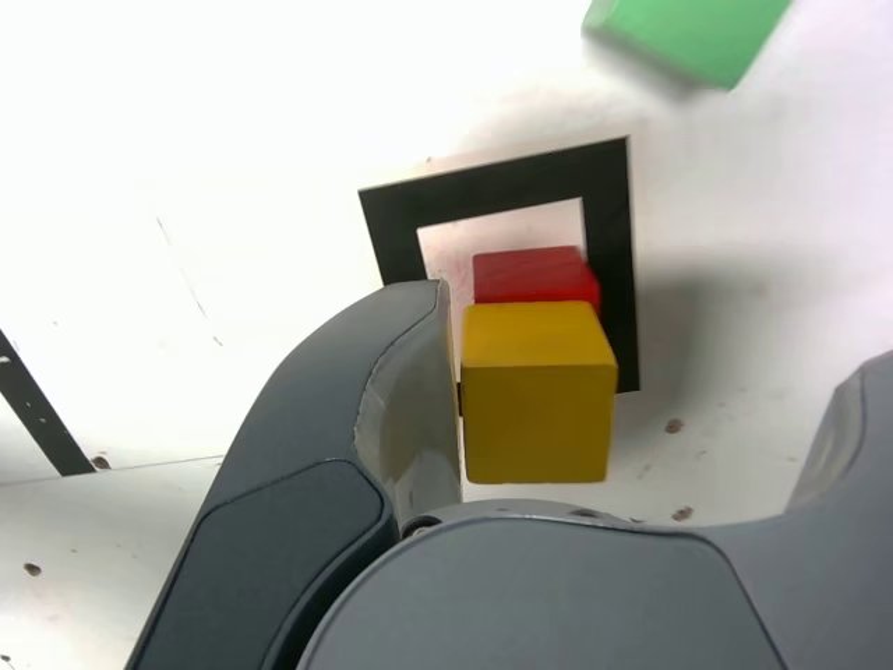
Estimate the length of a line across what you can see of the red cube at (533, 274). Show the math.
Physical size ~ 4.4 cm
Edge pixels: (473, 269), (596, 280)
Apparent size = sqrt((596 - 473)**2 + (280 - 269)**2) = 123 px
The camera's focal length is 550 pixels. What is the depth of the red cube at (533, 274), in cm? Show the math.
Distance = focal length * physical size / apparent size = 550 * 4.4 / 123 = 19.7 cm
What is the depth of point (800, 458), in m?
0.249
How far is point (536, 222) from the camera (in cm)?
20.3
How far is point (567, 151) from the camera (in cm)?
19.1
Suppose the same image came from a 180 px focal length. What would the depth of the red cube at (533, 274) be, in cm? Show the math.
Distance = focal length * physical size / apparent size = 180 * 4.4 / 123 = 6.4 cm
